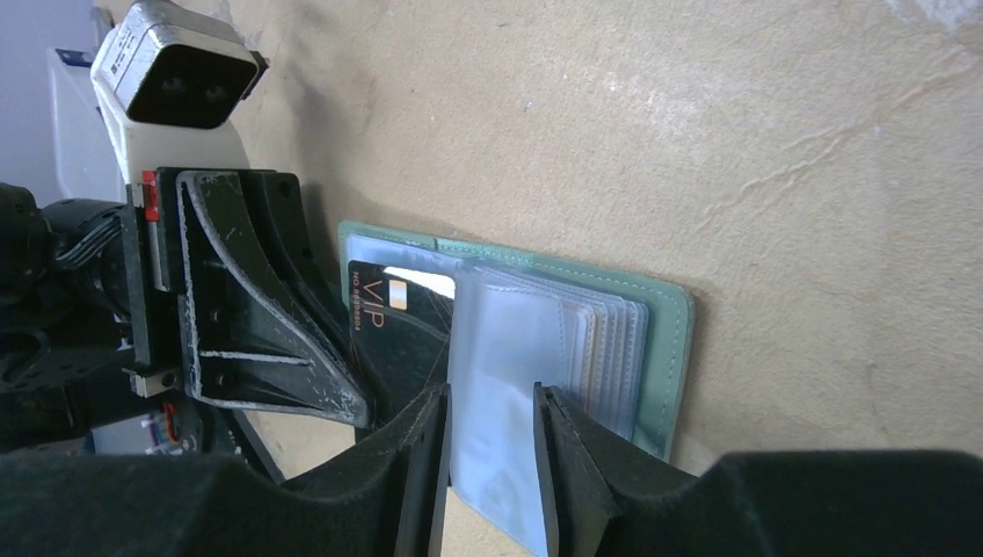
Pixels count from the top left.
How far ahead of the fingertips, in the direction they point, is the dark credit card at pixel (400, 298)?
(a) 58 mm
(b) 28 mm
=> a
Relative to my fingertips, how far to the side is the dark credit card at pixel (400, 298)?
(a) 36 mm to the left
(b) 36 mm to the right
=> a
